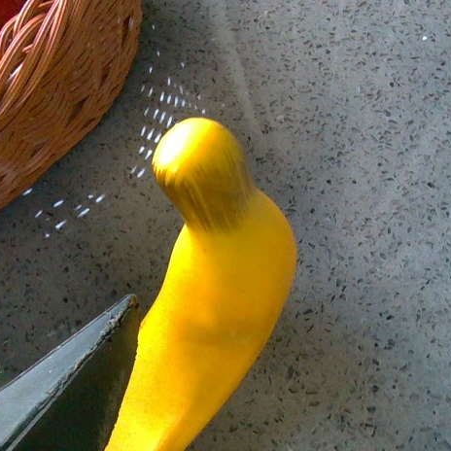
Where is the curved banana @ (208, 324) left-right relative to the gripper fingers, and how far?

Left 0.024 m.

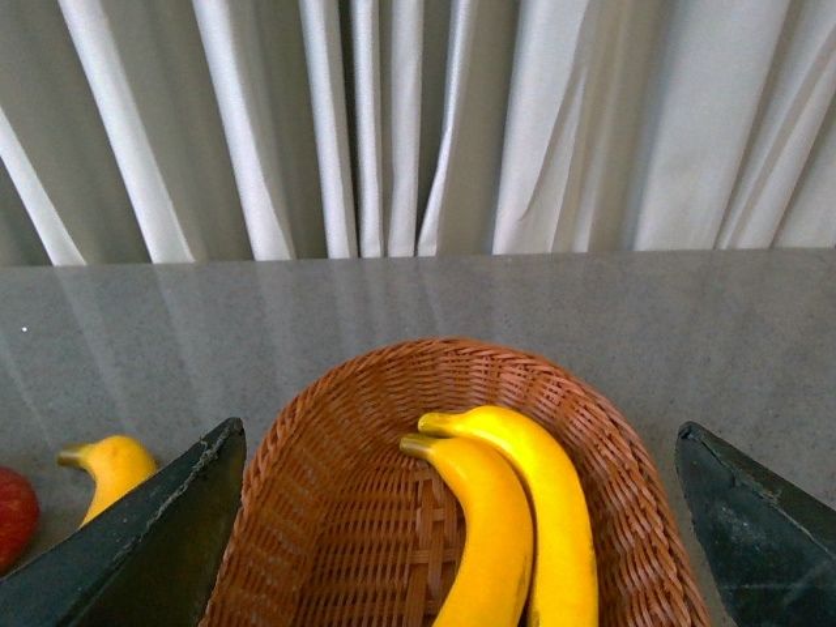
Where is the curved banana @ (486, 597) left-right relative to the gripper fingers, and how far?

Right 0.024 m.

